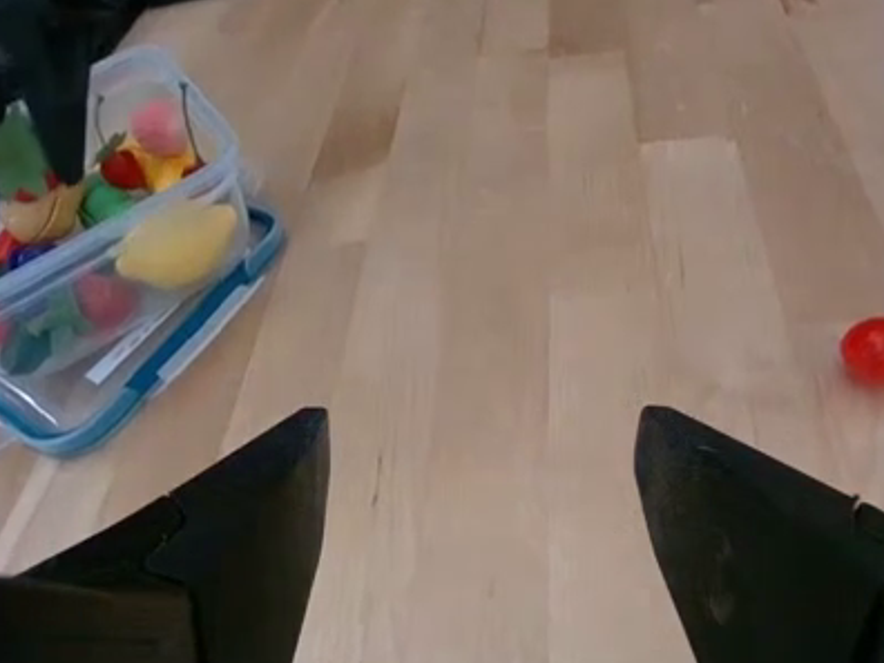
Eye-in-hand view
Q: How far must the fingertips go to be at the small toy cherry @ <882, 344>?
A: I'd put it at 20.8cm.
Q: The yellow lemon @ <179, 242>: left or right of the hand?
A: Left, no doubt.
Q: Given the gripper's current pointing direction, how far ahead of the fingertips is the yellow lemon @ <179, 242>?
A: 23.2cm in the pointing direction.
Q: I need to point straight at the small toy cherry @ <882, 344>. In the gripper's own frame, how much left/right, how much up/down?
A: The gripper should go 15.4cm to the right and 3.8cm down.
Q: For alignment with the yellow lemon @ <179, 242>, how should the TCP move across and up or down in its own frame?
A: To line the gripper up with the yellow lemon @ <179, 242> in its own frame, it should move 11.7cm to the left and 2.6cm down.
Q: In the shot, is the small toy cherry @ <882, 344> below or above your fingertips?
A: The small toy cherry @ <882, 344> appears above the fingertips in the shot.
